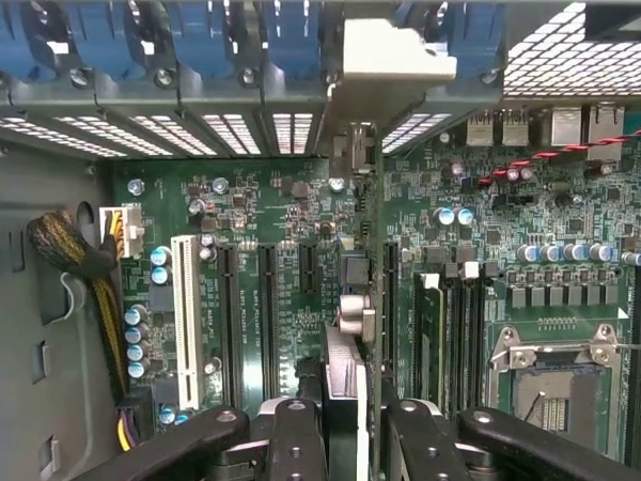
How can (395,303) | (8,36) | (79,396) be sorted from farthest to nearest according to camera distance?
(395,303) > (79,396) > (8,36)

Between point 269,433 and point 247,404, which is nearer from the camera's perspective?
point 269,433

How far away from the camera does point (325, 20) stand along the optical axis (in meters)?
0.098

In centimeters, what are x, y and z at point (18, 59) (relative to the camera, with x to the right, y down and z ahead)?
(-6.6, -4.0, 9.2)

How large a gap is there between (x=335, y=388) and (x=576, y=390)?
0.599ft

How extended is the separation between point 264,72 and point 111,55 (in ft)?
0.112

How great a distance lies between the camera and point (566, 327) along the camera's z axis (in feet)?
0.748

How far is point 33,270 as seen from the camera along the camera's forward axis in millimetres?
153

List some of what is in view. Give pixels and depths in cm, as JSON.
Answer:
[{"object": "gpu", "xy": [347, 368], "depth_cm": 12.5}, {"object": "motherboard", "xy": [247, 226], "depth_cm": 21.4}]

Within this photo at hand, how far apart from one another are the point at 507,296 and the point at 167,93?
19.5 centimetres

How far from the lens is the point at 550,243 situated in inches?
8.86

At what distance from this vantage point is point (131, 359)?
0.209 m

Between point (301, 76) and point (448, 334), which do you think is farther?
point (448, 334)

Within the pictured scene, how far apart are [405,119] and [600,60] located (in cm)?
7.5

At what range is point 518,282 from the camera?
0.738ft

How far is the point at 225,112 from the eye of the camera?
0.116 meters

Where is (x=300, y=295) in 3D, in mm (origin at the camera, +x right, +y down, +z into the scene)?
(-10, 29, 218)

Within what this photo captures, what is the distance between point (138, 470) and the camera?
78mm
